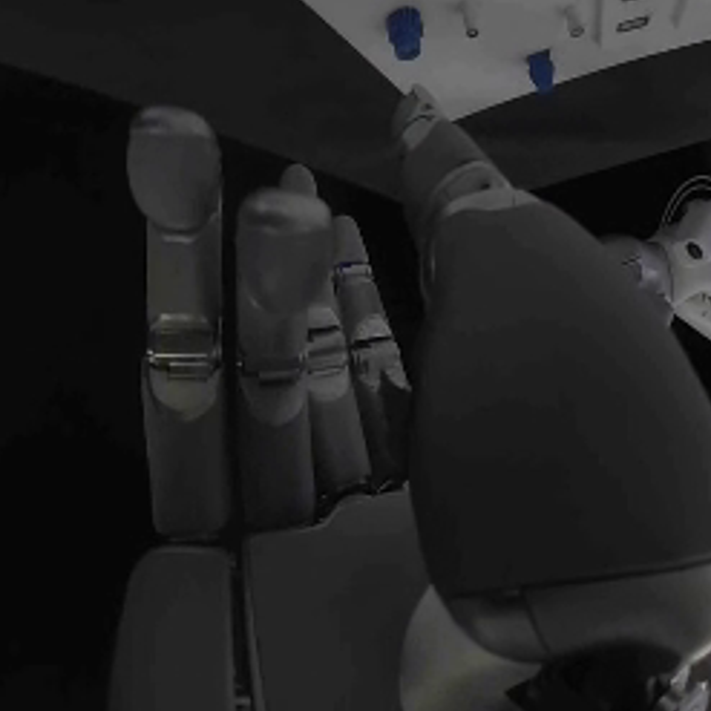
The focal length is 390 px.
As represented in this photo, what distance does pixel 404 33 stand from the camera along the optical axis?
185 millimetres

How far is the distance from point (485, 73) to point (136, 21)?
25.0cm

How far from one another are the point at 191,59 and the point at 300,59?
72 millimetres

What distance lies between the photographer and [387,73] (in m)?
0.249

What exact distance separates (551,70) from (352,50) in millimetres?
150

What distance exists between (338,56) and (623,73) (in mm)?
265

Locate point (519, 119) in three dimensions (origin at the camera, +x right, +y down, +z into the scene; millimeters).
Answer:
(167, -195, 340)

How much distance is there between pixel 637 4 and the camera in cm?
15.5

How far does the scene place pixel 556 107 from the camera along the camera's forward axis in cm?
31.9

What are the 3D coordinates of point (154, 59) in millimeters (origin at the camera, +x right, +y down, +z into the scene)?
(-133, -136, 195)

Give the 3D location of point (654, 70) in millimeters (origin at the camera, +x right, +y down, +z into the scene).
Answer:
(280, -211, 245)

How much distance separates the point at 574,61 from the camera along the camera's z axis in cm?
23.8

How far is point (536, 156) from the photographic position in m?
0.458

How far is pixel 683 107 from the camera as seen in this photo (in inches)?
12.54

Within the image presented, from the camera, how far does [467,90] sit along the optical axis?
28.1 centimetres

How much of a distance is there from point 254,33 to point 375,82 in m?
0.103

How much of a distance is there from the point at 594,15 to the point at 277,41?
216 mm

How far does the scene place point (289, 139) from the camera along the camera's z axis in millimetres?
331
